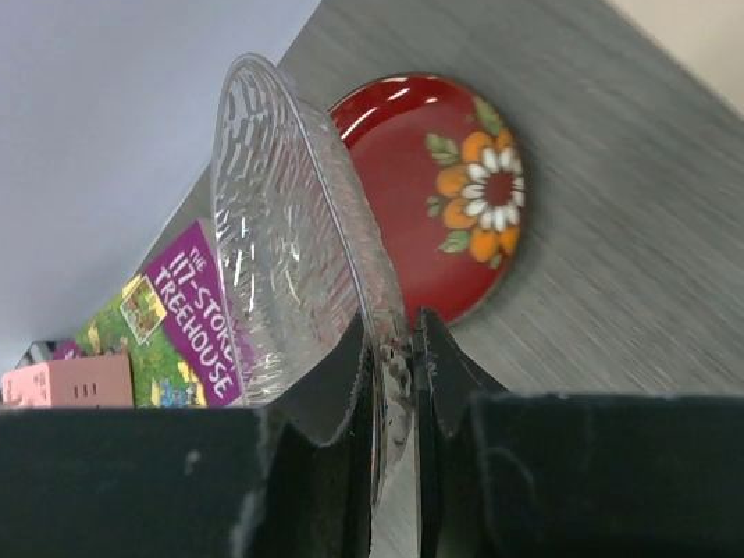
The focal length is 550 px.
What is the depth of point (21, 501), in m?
0.030
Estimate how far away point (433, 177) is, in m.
0.328
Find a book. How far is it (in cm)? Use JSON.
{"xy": [164, 319], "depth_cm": 39.4}
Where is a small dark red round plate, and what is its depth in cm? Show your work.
Location: (433, 150)
Endpoints: (403, 75), (486, 293)
Apparent size = √((486 − 403)² + (293 − 75)²) = 233 px
Real size ≈ 14.0 cm
Distance from the camera = focal length × real size ÷ apparent size = 550 × 14.0 ÷ 233 = 33.0 cm
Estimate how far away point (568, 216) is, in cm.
29.9
